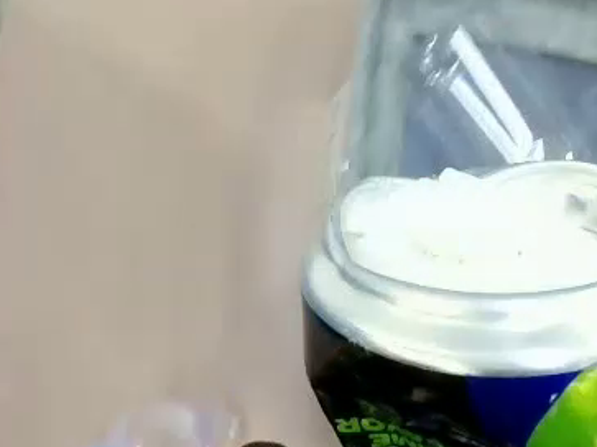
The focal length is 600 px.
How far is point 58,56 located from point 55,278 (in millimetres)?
167

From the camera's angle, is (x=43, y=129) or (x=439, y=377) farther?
(x=43, y=129)

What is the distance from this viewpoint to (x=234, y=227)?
404 millimetres

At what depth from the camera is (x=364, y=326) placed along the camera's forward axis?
0.093 m

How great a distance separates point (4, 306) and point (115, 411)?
116 millimetres

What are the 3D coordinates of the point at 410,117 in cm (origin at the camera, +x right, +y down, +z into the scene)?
(7.3, -7.1, 38.6)

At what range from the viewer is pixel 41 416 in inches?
15.76

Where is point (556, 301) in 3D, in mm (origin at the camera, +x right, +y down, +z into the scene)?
(38, 12, 82)

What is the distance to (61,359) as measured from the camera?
1.323ft

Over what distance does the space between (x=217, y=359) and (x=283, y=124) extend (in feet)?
0.546

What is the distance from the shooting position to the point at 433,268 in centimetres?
9.6

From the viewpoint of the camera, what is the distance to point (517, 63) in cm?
37.3

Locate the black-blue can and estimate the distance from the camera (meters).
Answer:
[487, 378], 0.082 meters

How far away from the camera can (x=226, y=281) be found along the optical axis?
1.315ft

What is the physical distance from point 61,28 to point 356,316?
0.419 metres

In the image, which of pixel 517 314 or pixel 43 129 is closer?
pixel 517 314

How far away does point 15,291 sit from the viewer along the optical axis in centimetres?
41.0

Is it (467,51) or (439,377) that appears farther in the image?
(467,51)
